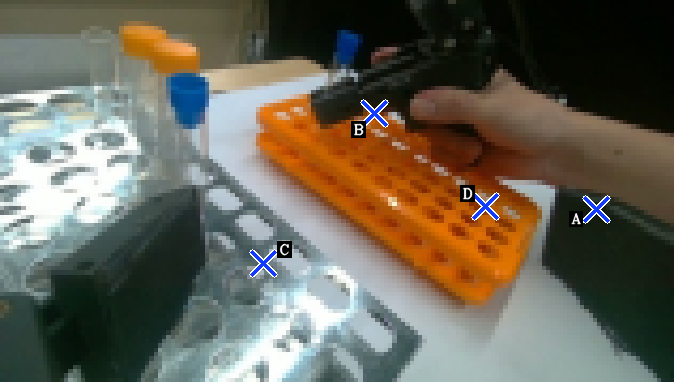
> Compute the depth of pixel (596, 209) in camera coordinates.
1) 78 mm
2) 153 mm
1) 78 mm
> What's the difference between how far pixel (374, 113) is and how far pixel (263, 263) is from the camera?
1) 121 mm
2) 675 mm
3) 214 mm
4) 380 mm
3) 214 mm
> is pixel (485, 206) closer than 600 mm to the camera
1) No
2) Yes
2) Yes
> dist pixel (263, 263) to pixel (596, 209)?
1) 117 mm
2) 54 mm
1) 117 mm
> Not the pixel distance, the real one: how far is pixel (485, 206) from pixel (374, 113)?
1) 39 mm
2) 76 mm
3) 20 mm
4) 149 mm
4) 149 mm
